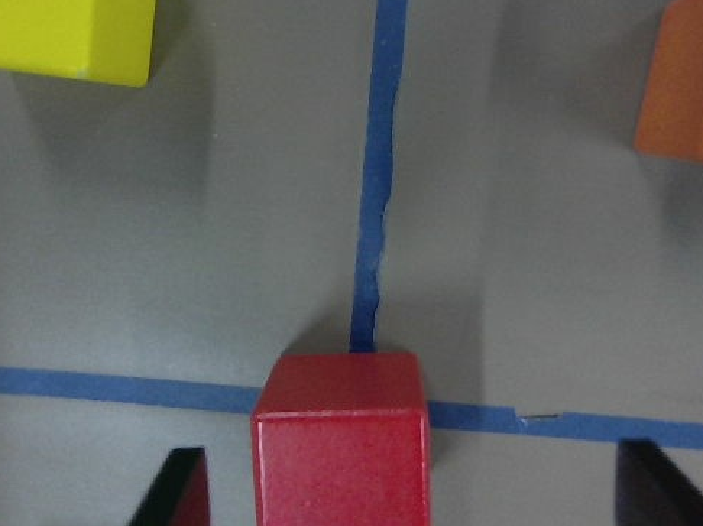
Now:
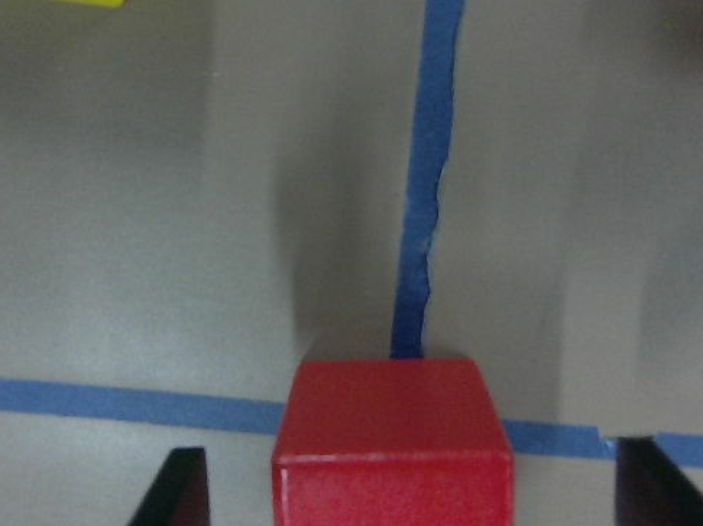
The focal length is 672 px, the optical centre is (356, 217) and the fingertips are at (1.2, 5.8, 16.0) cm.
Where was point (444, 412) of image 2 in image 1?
[382, 386]
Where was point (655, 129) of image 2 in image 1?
[547, 174]
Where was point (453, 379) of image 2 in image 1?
[395, 365]
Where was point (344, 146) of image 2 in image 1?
[312, 189]
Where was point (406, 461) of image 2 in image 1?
[348, 417]
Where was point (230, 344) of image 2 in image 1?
[225, 342]
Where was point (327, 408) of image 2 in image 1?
[296, 384]
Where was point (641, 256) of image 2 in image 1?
[541, 272]
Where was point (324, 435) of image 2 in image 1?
[291, 401]
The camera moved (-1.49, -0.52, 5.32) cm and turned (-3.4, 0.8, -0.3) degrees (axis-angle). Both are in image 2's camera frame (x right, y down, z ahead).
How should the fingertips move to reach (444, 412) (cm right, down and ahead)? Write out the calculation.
In image 1: (382, 386)
Lens distortion: small
Without the rotation = (382, 386) rotated by (3.4, -0.8, 0.3) degrees = (372, 344)
Disparity in x = 372 - 444 = -72 px
Pixels from centre = 372 - 356 = 16 px
Depth = (focal length × move right - pixels from centre × move ahead) / disparity = (672 × (-1.49) - 16 × 5.32) / (-72) = (-1001.28 - 85.12) / (-72) = -1086.4 / (-72) = 15.1 cm
Right of the camera = (x - centre x) × depth / focal length = (444 - 356) × 15.1 / 672 = 2.0 cm
Down from the camera = (y - centre y) × depth / focal length = (412 - 217) × 15.1 / 672 = 4.4 cm
Offset = (right, down, depth) - fingertips = (2.0, 4.4, 15.1) - (1.2, 5.8, 16.0) = (0.8, -1.4, -0.9) cm
Between the fingers? maybe
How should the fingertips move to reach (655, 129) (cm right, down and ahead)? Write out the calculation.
In image 1: (547, 174)
Lens distortion: small
Without the rotation = (547, 174) rotated by (3.4, -0.8, 0.3) degrees = (538, 135)
Disparity in x = 538 - 655 = -117 px
Pixels from centre = 538 - 356 = 182 px
Depth = (focal length × move right - pixels from centre × move ahead) / disparity = (672 × (-1.49) - 182 × 5.32) / (-117) = (-1001.28 - 968.24) / (-117) = -1969.52 / (-117) = 16.8 cm
Right of the camera = (x - centre x) × depth / focal length = (655 - 356) × 16.8 / 672 = 7.5 cm
Down from the camera = (y - centre y) × depth / focal length = (129 - 217) × 16.8 / 672 = -2.2 cm
Offset = (right, down, depth) - fingertips = (7.5, -2.2, 16.8) - (1.2, 5.8, 16.0) = (6.3, -8.0, 0.8) cm
Between the fingers? no
